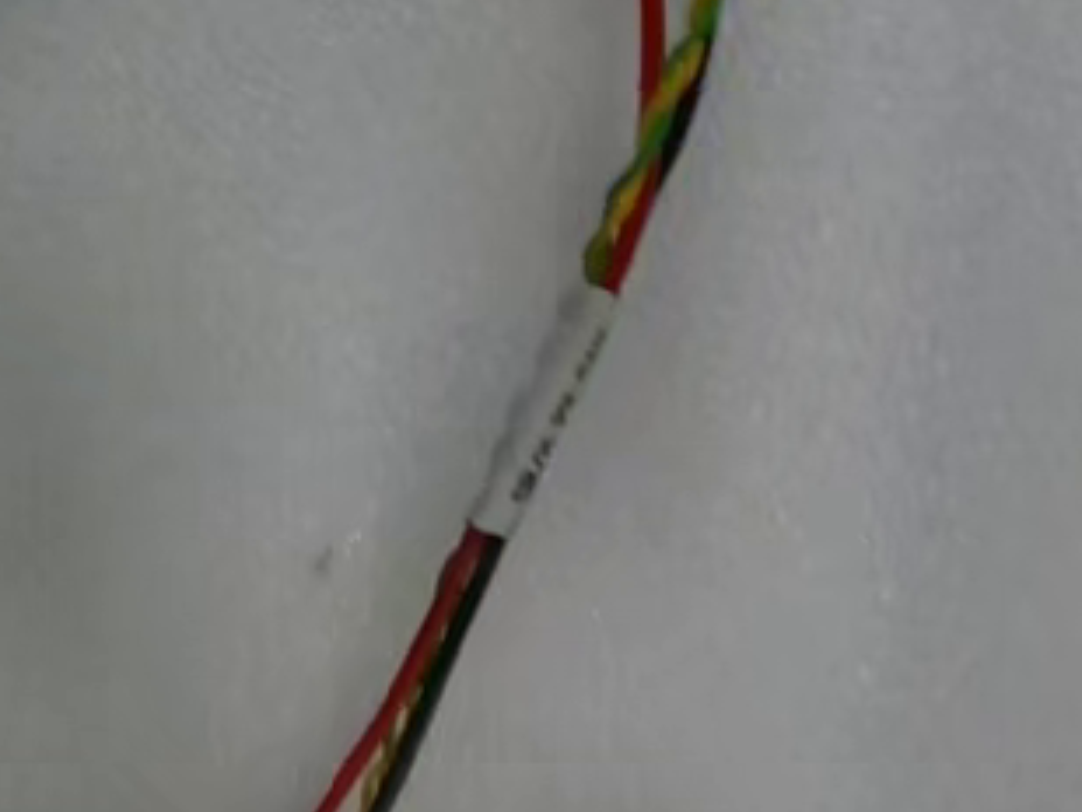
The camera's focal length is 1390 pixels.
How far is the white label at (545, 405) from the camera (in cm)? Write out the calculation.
Actual size ≈ 2.3 cm
Opposite edges: (488, 529), (599, 291)
Size in the image = sqrt((599 - 488)^2 + (529 - 291)^2) = 263 px
Distance from the camera = focal length * actual size / size in the image = 1390 * 2.3 / 263 = 12.2 cm
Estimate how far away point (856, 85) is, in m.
0.119
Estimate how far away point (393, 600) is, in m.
0.129
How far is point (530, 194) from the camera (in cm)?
11.9
